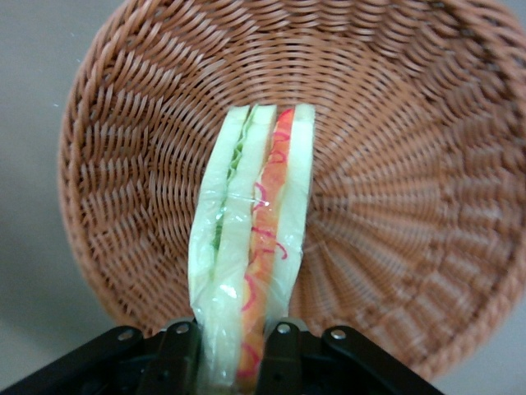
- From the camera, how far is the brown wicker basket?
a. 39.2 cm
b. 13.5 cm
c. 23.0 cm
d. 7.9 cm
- c.
